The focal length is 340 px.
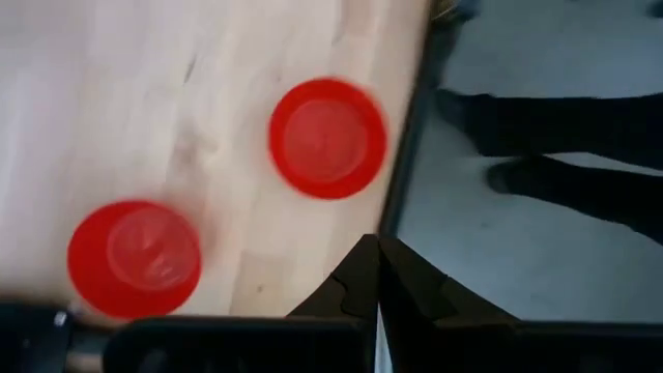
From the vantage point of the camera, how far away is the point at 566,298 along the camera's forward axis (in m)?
1.334

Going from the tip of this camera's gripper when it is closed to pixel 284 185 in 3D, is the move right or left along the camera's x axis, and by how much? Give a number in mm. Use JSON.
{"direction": "left", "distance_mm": 67}

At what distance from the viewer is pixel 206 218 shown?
367 millimetres

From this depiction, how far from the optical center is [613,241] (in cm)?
132.9

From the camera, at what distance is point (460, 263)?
1234mm

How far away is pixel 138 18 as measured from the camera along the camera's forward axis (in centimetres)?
33.2

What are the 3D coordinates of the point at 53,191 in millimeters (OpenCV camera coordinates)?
(-285, 1, 336)

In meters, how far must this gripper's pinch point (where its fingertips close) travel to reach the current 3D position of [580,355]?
0.077

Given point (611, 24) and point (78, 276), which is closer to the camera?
point (78, 276)

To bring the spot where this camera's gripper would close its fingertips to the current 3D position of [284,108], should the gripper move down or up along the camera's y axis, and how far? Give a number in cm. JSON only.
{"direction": "up", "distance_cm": 10.1}

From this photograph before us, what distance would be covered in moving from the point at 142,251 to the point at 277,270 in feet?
0.464

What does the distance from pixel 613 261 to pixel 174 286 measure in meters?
1.648

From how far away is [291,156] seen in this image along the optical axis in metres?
0.345

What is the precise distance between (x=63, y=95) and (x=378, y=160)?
0.321 m

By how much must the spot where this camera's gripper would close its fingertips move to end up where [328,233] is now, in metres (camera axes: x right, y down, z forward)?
(-0.017, 0.032, 0.284)

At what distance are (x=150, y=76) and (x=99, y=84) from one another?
4.9 cm

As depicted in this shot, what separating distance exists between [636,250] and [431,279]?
177.8 centimetres

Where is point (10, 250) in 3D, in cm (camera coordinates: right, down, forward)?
(-32.7, 6.1, 33.5)

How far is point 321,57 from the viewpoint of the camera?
1.206 feet

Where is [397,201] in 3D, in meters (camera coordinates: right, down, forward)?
(0.073, 0.013, 0.390)

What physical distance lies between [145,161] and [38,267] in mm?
154

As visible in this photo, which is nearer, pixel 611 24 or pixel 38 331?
pixel 38 331

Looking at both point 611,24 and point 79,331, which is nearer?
point 79,331

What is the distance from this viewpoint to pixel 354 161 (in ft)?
1.183

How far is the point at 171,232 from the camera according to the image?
13.82 inches
